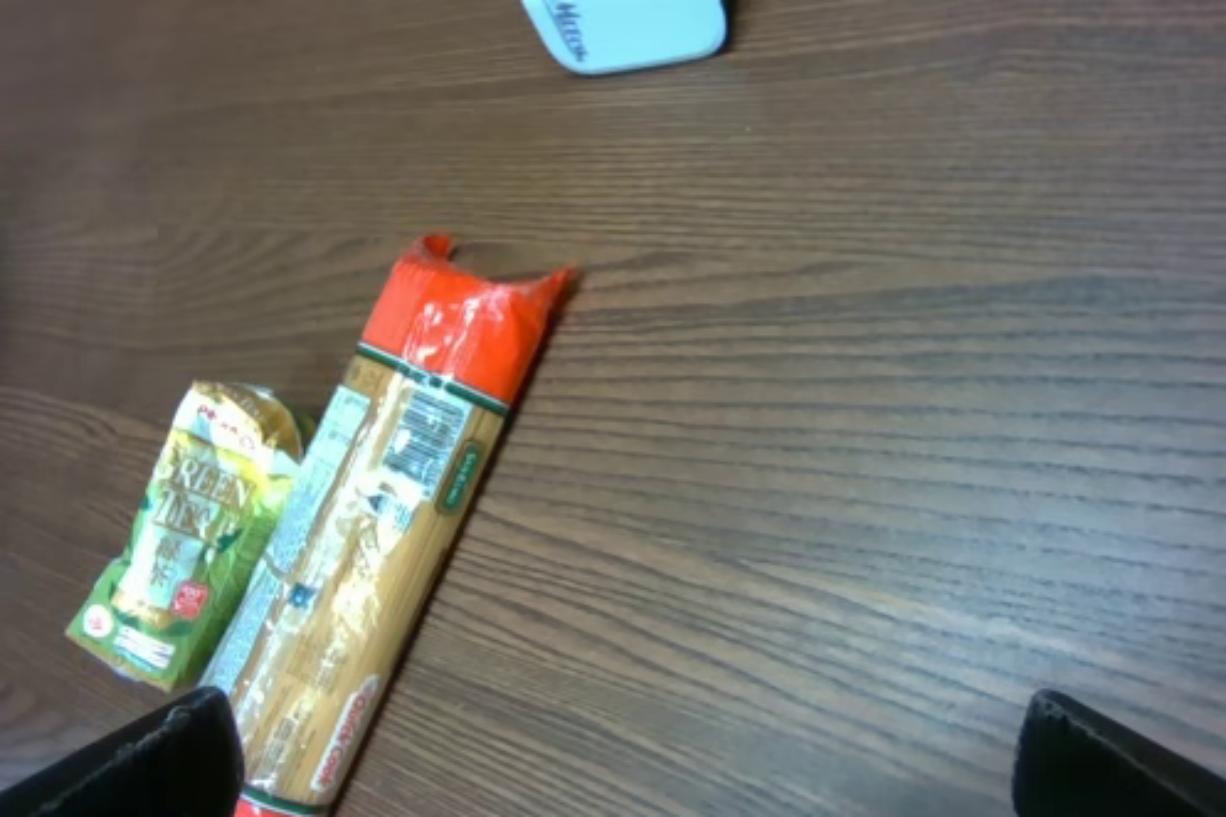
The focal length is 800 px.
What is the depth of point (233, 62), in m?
0.531
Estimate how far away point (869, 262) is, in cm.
30.3
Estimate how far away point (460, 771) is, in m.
0.317
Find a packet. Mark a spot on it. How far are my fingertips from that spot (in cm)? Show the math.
Where the fingertips would meet: at (622, 734), depth ≈ 9.5 cm
Packet: at (151, 618), depth ≈ 34.3 cm
Forward = object depth − fingertip depth = 34.3 − 9.5 = 24.8 cm
Right of the fingertips ≈ -20.4 cm
Down from the fingertips ≈ 4.2 cm
Total distance = √(forward² + right² + down²) = √(24.8² + (-20.4)² + 4.2²) = 32.4 cm
